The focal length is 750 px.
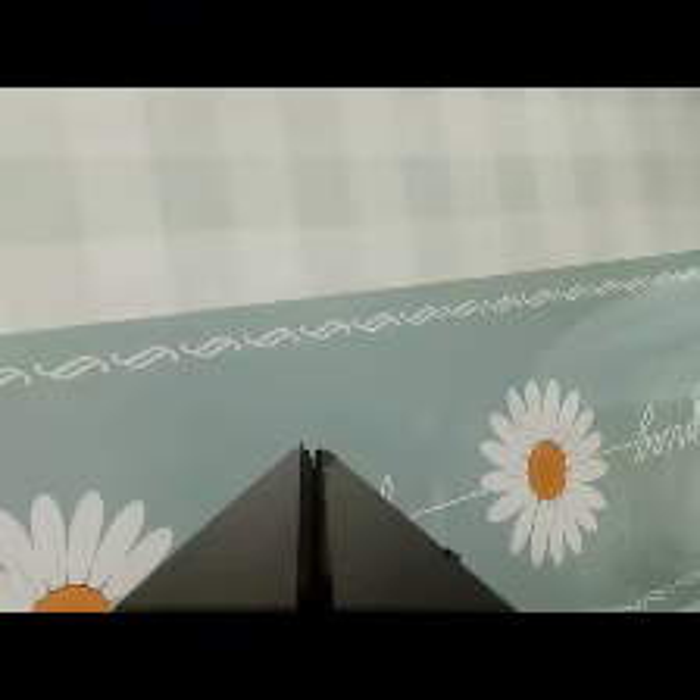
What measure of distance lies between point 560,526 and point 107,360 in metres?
0.318

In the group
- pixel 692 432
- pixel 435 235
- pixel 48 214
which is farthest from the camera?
pixel 692 432

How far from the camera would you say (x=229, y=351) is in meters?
0.382

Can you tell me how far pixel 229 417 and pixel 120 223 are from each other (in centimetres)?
10.8

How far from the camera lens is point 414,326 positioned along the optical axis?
0.448 meters

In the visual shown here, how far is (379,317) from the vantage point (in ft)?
1.427

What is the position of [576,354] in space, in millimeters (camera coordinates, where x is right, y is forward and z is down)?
(175, 523, -5)

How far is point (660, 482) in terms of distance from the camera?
560mm

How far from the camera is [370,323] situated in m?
0.431

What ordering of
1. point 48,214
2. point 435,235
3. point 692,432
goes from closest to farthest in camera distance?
1. point 48,214
2. point 435,235
3. point 692,432

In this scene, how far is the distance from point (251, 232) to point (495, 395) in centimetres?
19.2

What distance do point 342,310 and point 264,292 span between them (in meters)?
0.050

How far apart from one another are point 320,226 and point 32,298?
0.523 feet

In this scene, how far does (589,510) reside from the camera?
515 mm

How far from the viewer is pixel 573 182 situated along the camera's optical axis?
0.537 metres

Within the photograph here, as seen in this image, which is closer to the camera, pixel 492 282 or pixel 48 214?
pixel 48 214

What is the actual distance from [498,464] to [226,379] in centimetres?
19.3

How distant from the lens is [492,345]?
48.1cm

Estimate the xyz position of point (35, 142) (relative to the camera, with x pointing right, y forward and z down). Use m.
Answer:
(-0.131, 0.339, -0.099)

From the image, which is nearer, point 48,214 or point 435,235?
point 48,214

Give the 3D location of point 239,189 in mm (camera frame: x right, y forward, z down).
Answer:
(-45, 392, -90)

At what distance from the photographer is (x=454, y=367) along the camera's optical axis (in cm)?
46.2

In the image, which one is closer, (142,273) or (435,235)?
(142,273)
